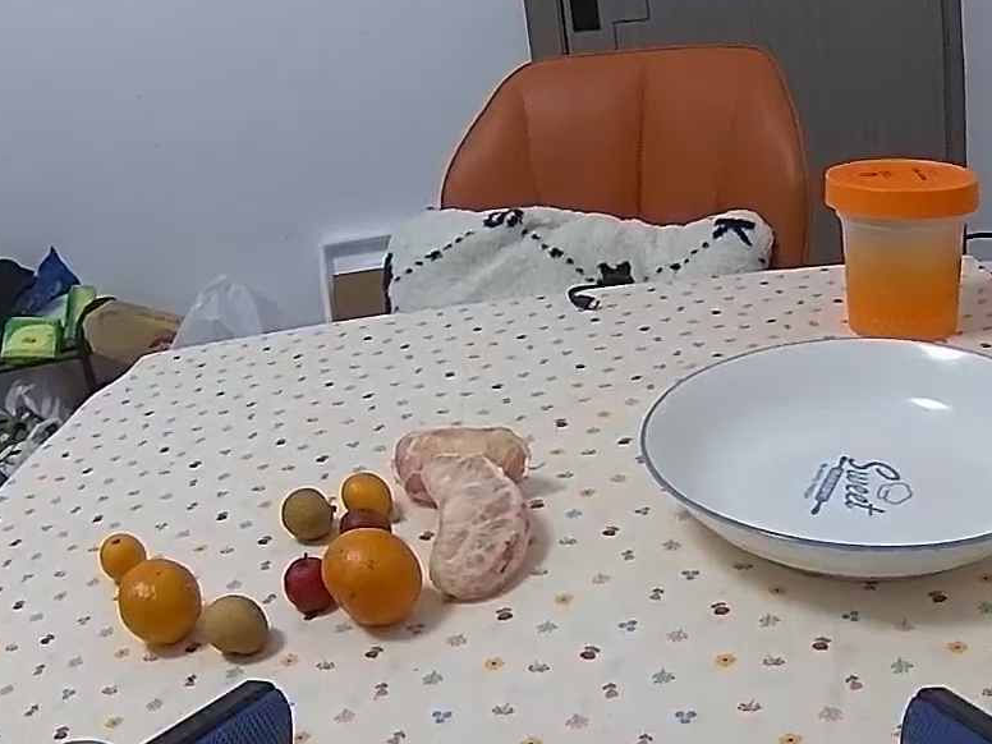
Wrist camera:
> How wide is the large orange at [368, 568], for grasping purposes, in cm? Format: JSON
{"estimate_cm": 3.7}
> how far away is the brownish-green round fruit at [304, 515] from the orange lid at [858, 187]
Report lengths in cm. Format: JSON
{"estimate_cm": 37.3}
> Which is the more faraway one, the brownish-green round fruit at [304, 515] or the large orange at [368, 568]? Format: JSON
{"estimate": "brownish-green round fruit"}
